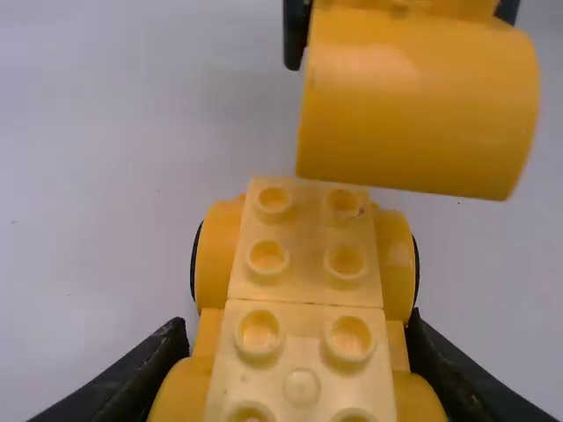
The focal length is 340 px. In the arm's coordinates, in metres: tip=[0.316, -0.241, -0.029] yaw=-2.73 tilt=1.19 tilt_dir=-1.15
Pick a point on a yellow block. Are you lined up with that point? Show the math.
Yellow block: at (420, 103)
Spot straight below the gripper: (290, 338)
Offset right in the picture ≈ 0.021 m
Offset up in the picture ≈ 0.007 m
Picture right, in the arm's axes = (cos(yaw), sin(yaw)) = (cos(-2.73), sin(-2.73)) = (-0.916, -0.400)
Picture up, in the arm's axes = (-sin(yaw), cos(yaw)) = (0.400, -0.916)
Move = offset right × picture right + offset up × picture up = 0.021 × (-0.916, -0.400) + 0.007 × (0.400, -0.916) = (-0.016, -0.015) m
New position = tip + move = (0.316, -0.241) + (-0.016, -0.015) = (0.300, -0.256) m
Distance to move = √((-0.016)² + (-0.015)²) = 0.022 m
Lined up (within 0.02 m)? 0.022 ≥ 0.02, so no
